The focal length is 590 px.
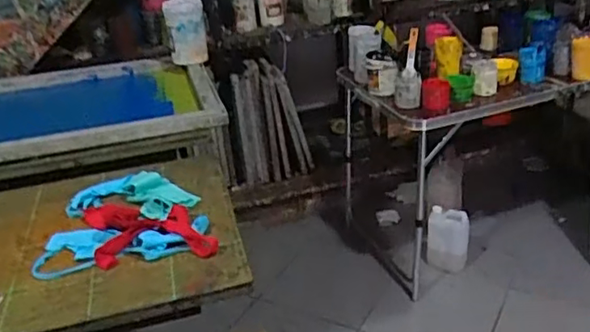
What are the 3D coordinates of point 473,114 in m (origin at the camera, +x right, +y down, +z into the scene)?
(0.517, -0.150, 1.680)

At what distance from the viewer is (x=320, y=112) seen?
2.884 metres

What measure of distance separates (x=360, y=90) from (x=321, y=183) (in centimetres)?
64.8

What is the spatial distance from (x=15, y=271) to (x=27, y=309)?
3.75 inches

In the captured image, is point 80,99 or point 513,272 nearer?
point 80,99

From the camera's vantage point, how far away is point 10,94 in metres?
1.466

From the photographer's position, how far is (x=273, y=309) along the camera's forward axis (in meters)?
1.969

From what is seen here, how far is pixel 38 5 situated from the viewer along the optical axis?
1.952m

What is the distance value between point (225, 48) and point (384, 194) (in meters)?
0.856

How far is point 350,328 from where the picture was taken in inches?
77.79

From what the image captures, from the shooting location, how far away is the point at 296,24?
2447 millimetres

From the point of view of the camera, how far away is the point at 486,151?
8.148 feet

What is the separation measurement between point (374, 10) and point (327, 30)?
0.284 meters

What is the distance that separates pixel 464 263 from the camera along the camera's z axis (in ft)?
6.653

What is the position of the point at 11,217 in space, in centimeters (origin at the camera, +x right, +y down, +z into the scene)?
(-42.6, 7.8, 93.8)

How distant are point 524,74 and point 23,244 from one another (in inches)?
57.38

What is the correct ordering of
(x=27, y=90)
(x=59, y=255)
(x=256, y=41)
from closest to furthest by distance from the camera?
1. (x=59, y=255)
2. (x=27, y=90)
3. (x=256, y=41)

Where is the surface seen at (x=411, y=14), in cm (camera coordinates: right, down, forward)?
(48.1, -61.9, 238.9)

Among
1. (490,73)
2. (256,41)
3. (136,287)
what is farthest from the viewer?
(256,41)

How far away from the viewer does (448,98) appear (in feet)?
5.613

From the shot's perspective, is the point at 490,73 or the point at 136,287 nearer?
the point at 136,287

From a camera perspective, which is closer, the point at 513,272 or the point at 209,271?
the point at 209,271

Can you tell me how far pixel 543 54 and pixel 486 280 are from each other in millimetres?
791
